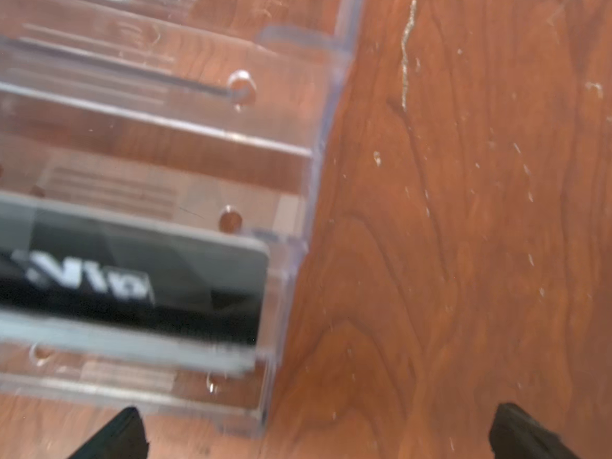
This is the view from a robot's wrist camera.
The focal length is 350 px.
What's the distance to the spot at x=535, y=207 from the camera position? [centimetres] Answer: Around 15.5 centimetres.
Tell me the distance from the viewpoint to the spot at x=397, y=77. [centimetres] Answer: It's about 15.7 centimetres away.
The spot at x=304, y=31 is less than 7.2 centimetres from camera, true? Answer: no
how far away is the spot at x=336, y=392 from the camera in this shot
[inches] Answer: Depth: 5.4 inches.
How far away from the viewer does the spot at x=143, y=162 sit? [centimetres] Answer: The spot at x=143, y=162 sits about 14.1 centimetres away.
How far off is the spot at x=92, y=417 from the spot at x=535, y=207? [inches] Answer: Around 7.6 inches, point to point.
